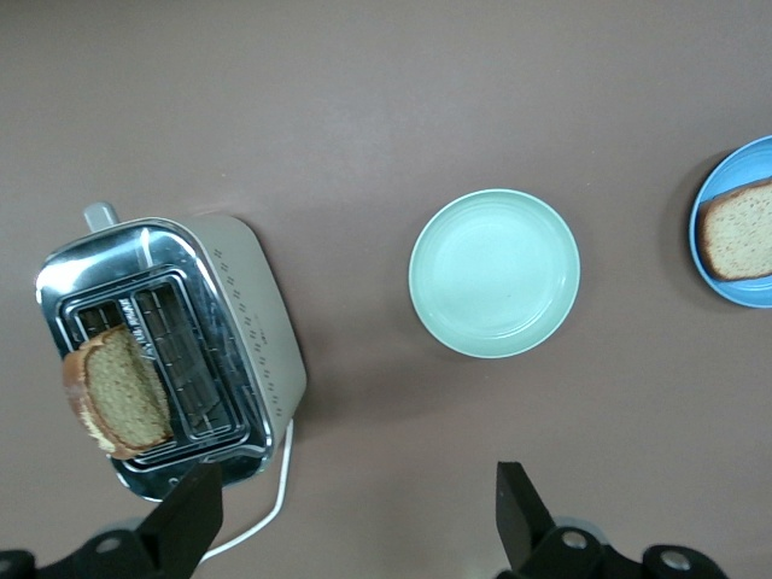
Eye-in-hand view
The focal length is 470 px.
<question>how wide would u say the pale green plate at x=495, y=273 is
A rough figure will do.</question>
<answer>Best guess: 199 mm.</answer>
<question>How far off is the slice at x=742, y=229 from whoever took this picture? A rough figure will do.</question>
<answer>Roughly 531 mm.</answer>
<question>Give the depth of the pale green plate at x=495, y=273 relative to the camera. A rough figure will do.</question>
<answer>I'd say 559 mm.</answer>
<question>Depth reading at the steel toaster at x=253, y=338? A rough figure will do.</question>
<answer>The depth is 428 mm.</answer>
